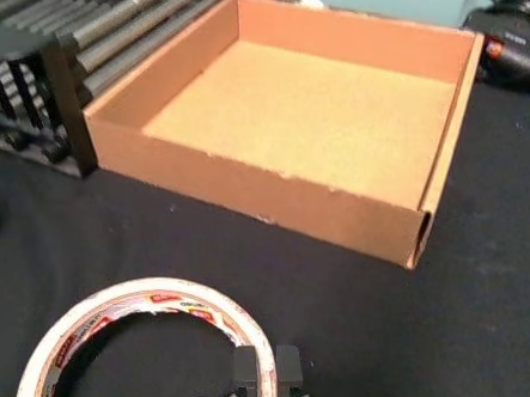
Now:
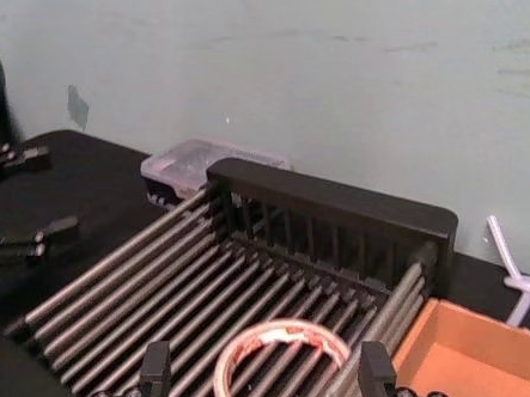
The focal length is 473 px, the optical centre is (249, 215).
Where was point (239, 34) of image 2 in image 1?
out of view
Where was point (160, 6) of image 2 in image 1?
out of view
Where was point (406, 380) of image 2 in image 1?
[210, 51]
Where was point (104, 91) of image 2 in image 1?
out of view
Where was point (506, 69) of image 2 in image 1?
out of view
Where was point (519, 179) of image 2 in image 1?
out of view
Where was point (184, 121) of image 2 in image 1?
out of view
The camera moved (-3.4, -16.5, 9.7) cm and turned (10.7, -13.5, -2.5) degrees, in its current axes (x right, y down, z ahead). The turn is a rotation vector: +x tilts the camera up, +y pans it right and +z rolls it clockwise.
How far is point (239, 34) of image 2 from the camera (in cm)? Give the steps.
In image 1: out of view, so can't triangulate
Depth ≈ 46.6 cm
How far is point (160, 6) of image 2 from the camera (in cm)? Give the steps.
In image 1: out of view, so can't triangulate
Depth ≈ 52.1 cm
